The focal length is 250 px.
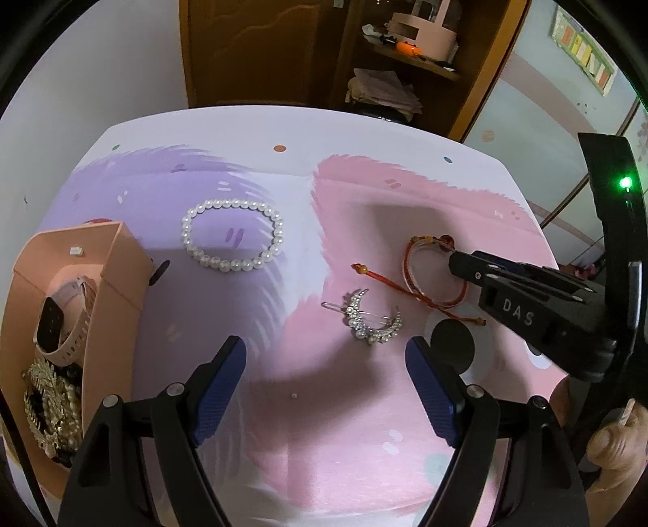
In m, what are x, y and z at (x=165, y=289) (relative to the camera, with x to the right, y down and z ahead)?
(-0.105, 0.009, 0.143)

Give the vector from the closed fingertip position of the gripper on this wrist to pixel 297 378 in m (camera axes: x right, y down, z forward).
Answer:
(-0.014, 0.023, 0.001)

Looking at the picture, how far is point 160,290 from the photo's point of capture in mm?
142

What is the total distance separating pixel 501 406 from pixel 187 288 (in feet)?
0.579

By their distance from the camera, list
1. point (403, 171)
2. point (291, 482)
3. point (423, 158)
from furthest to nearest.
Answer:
point (423, 158) > point (403, 171) > point (291, 482)

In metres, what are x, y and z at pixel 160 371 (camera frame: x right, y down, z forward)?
(-0.097, 0.058, 0.119)

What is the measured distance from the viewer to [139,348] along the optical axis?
122 millimetres

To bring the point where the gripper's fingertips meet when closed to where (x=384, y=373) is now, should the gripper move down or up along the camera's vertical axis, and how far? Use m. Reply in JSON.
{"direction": "down", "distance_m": 0.025}

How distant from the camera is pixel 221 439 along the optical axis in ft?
0.354

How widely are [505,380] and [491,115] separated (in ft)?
2.737

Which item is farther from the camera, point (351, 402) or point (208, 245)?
point (208, 245)

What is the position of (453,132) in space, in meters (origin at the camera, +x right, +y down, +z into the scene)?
(0.430, -0.466, 0.636)

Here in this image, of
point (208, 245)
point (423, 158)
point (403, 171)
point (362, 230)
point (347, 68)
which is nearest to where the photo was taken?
point (208, 245)

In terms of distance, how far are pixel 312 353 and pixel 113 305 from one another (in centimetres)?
11.9

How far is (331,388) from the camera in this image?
13.2 centimetres

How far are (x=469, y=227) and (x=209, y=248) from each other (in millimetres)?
234

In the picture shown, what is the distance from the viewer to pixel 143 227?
0.531 feet

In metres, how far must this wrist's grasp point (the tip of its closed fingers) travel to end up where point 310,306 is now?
0.029

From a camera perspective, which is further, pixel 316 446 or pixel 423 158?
pixel 423 158

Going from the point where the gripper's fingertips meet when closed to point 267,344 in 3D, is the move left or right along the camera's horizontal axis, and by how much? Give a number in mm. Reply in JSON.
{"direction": "left", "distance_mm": 32}

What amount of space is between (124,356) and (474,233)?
0.986ft

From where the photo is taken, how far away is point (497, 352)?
0.513 ft

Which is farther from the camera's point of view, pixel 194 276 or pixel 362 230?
pixel 362 230

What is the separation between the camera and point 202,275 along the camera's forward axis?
152mm

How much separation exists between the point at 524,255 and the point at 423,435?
9.04 inches

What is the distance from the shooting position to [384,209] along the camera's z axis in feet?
0.669

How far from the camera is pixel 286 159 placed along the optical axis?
21.7cm
